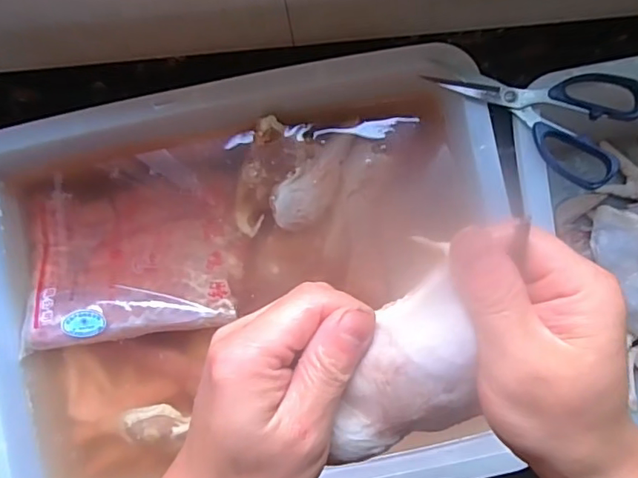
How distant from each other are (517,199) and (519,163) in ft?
0.104

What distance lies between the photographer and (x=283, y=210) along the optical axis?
0.529m

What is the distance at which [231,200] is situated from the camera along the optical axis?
0.545 meters

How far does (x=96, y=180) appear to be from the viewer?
1.753ft

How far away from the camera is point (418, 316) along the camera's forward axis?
22.3 cm

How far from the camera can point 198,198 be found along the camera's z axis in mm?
541

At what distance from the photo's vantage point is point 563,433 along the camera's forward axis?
0.202 meters

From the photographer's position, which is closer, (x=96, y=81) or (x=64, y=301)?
(x=64, y=301)

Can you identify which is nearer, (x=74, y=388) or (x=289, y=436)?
(x=289, y=436)

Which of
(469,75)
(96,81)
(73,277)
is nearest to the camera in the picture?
(469,75)

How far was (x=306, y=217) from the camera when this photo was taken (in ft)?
1.761

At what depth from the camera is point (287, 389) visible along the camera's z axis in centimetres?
22.0

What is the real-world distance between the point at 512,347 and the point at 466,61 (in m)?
0.348

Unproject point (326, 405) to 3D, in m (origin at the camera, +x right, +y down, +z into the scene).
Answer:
(0.003, 0.069, 0.215)

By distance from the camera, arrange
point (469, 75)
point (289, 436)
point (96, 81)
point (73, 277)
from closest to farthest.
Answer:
point (289, 436)
point (469, 75)
point (73, 277)
point (96, 81)

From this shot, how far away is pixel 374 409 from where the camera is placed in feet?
0.758

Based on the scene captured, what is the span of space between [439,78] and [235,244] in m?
0.247

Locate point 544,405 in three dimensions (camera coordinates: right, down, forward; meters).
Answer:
(0.087, 0.065, 0.201)

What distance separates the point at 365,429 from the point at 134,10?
0.408 meters

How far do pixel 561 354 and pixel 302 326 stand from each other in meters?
0.102

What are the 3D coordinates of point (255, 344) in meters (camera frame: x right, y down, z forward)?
(-0.026, 0.043, 0.214)

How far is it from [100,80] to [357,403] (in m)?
0.501

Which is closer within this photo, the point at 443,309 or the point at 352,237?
the point at 443,309
